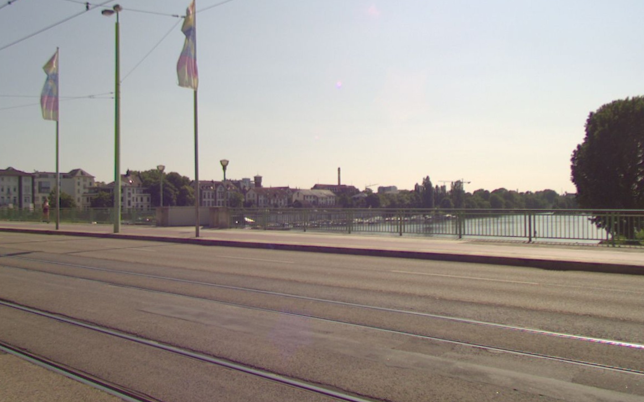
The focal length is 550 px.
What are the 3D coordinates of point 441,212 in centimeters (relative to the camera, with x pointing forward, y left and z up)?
(2099, -445, -40)

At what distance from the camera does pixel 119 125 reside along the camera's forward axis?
85.6 ft

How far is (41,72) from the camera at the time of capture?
94.6ft

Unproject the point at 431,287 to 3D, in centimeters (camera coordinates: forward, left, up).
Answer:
(982, -190, -147)

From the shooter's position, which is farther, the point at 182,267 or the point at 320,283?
the point at 182,267

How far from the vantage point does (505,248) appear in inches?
661

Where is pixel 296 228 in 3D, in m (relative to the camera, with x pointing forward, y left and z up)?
(25.28, 1.21, -1.20)

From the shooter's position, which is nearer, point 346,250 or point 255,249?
point 346,250

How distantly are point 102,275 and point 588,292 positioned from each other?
29.2 feet

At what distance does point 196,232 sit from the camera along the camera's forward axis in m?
26.8

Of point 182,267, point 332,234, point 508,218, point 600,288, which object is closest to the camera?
point 600,288

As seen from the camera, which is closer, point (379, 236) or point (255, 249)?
point (255, 249)

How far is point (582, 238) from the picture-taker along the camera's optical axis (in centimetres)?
1810

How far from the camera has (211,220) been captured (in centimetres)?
2841

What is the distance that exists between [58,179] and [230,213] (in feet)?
34.0

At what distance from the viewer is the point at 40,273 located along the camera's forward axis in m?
11.2

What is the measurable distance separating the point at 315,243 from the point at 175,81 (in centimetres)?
834

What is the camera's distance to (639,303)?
838cm

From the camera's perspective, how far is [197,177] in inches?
882

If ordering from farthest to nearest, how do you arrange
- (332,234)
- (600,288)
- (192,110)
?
1. (332,234)
2. (192,110)
3. (600,288)

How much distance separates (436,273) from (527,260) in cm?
311

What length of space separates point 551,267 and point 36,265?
40.0 ft

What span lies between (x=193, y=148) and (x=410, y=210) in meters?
9.01
